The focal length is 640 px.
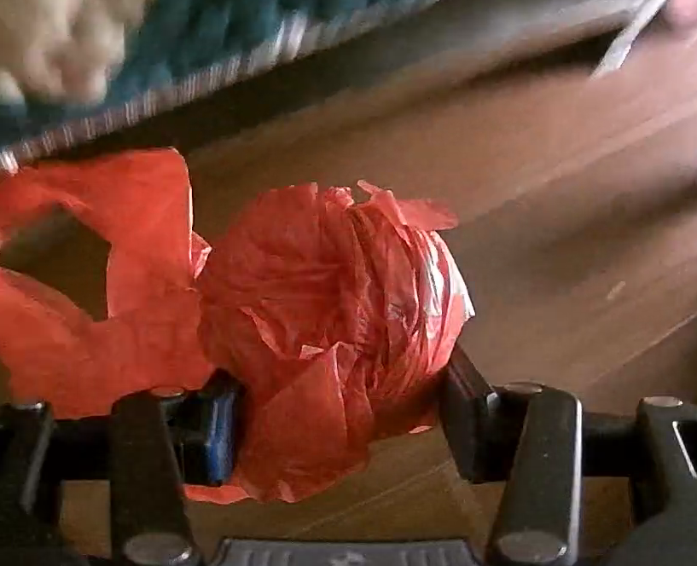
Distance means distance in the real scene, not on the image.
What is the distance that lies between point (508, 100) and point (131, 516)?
428 mm

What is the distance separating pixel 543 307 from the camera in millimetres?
413

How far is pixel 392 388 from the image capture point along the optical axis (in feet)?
0.387

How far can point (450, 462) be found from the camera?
1.275ft

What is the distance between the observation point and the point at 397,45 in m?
0.318

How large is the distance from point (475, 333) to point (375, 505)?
5.00 inches

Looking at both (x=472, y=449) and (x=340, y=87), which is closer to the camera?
(x=472, y=449)

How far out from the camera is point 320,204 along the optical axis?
12.7cm

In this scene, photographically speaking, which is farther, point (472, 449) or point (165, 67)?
point (165, 67)

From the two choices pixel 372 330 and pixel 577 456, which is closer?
pixel 577 456

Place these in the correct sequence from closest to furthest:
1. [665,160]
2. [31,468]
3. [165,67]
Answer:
1. [31,468]
2. [165,67]
3. [665,160]

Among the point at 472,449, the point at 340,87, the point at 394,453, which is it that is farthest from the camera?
the point at 394,453

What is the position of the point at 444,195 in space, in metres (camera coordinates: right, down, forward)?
(0.064, -0.058, 0.423)

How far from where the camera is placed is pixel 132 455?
8.1 centimetres

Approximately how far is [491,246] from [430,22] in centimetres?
16.0

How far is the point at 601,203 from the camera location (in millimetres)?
431

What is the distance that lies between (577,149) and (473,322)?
0.498 ft

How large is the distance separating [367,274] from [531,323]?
0.313 meters

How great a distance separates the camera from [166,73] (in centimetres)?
18.1

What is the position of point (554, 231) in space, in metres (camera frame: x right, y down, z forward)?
(0.142, -0.034, 0.424)

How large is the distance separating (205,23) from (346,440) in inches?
4.71

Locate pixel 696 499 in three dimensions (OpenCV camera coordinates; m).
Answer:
(0.041, 0.027, 0.065)

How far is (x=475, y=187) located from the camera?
1.396 feet
